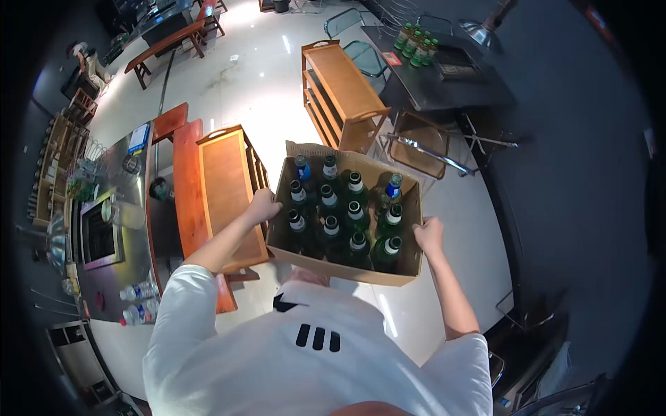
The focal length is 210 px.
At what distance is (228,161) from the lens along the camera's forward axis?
2.977 feet

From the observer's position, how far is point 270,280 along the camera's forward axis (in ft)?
4.510

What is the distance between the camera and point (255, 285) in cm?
135.5

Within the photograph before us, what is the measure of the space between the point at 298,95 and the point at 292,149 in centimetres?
141.8

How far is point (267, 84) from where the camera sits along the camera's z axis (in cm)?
164.6

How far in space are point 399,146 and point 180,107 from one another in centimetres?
178.0

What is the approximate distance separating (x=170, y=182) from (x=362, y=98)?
1.410m

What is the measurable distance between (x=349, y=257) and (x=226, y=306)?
75.4 centimetres

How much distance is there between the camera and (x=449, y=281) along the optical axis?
1.197ft

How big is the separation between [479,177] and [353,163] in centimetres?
178.0

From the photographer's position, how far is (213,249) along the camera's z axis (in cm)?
34.3

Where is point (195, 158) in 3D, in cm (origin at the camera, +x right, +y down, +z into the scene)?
(-84.9, -29.4, 104.3)

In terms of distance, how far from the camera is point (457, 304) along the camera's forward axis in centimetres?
33.7

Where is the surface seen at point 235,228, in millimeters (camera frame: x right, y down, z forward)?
(-194, 40, 371)

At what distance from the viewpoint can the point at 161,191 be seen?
1168mm

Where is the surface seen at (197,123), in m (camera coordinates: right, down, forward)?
(-0.906, -0.539, 1.082)

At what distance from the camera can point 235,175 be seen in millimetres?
935

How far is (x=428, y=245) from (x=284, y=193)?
1.227ft
